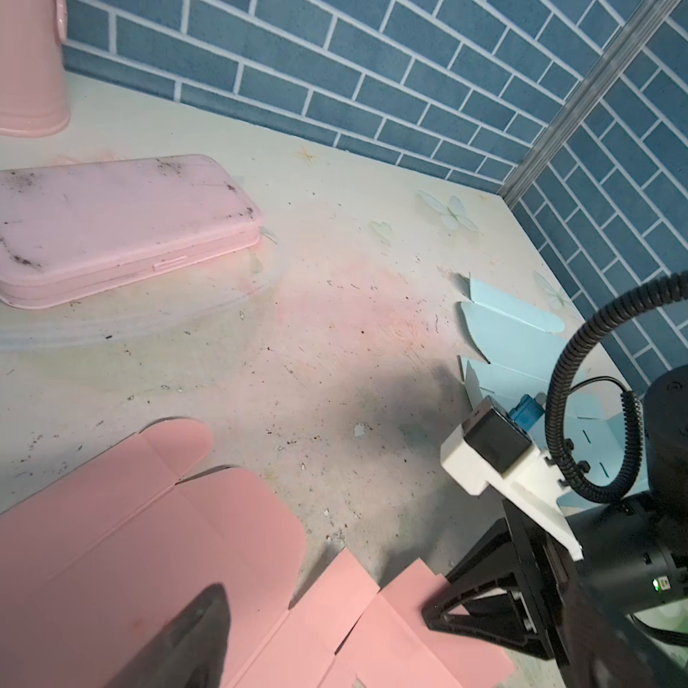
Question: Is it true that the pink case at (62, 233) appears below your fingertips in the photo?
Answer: No.

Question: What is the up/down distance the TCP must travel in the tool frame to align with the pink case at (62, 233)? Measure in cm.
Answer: Go 5.2 cm up.

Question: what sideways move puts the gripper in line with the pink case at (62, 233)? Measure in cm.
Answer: 21.9 cm to the left, more or less.

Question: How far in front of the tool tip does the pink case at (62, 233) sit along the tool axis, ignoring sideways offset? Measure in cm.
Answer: Close to 21.4 cm.

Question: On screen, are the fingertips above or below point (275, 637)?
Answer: The fingertips appear above point (275, 637) in the frame.

